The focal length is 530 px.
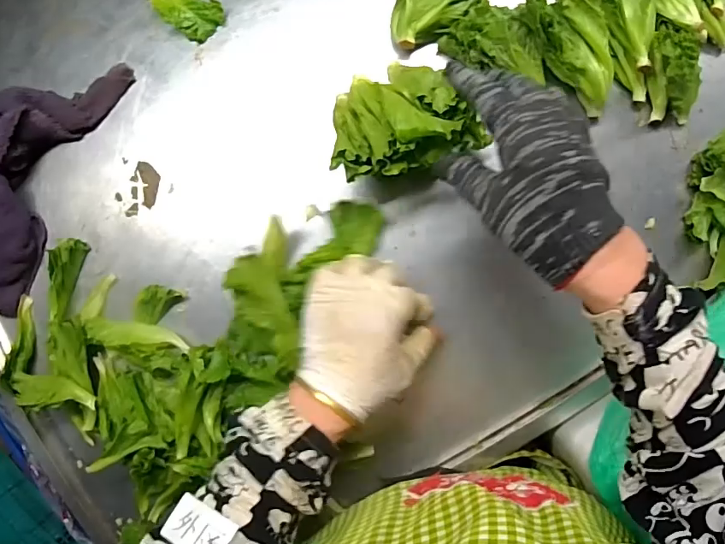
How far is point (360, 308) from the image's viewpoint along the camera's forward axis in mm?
391

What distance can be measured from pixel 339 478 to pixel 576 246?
0.32 m

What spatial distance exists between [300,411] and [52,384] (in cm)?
27.2

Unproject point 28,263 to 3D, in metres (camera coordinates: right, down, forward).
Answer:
(-0.341, -0.012, 0.456)

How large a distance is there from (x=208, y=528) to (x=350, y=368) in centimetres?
16.0

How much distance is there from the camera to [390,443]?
1.533 ft

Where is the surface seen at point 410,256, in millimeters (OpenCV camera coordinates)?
(43, -14, 468)

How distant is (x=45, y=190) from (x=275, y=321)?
0.955 feet

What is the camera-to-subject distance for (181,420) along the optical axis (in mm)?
436

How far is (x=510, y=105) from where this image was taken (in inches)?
11.32

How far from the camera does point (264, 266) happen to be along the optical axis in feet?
1.45

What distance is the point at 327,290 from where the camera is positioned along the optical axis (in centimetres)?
40.6

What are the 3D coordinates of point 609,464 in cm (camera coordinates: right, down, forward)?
(19.8, 15.4, 36.8)

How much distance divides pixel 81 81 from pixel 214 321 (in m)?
0.29

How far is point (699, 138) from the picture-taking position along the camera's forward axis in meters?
0.45

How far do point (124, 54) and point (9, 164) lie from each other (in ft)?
0.53

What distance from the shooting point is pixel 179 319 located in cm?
47.5

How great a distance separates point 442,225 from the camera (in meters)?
0.47
